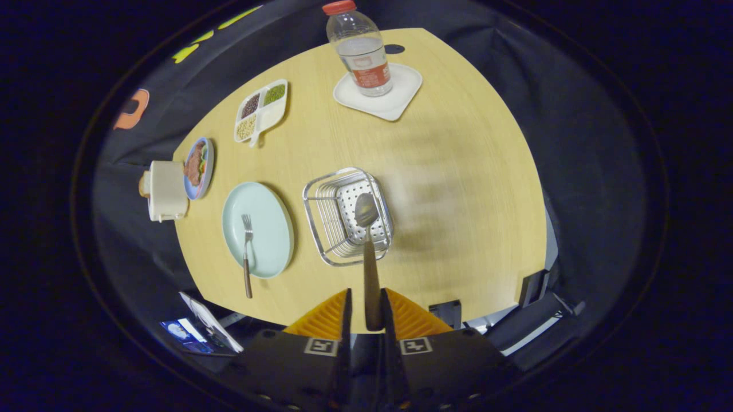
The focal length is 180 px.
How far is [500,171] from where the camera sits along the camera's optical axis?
22.8 cm

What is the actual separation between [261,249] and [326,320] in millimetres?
297

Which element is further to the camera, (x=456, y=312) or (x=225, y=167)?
(x=225, y=167)

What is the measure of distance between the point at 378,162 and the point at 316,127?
13.8 centimetres

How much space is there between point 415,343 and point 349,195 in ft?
0.772

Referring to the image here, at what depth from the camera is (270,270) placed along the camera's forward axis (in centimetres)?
30.6

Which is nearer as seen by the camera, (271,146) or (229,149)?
(271,146)

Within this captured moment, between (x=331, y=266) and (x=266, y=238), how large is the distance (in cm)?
14.5

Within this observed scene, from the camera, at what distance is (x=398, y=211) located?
26.2 cm

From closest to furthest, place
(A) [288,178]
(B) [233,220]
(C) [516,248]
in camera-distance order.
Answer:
(C) [516,248], (A) [288,178], (B) [233,220]

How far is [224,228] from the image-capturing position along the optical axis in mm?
310

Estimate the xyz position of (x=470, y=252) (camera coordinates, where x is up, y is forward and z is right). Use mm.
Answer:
(-75, 242, 148)

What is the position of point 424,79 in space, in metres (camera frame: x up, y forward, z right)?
(0.270, 0.241, 0.095)

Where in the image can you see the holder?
[320, 200]

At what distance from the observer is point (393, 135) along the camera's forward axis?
0.853 feet

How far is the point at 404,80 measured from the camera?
24.1 centimetres

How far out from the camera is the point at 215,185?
1.156 feet

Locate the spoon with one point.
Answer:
[366,222]

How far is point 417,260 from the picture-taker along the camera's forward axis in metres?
0.258

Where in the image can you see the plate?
(269, 223)

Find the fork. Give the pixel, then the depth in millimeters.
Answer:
[247,246], 322 millimeters
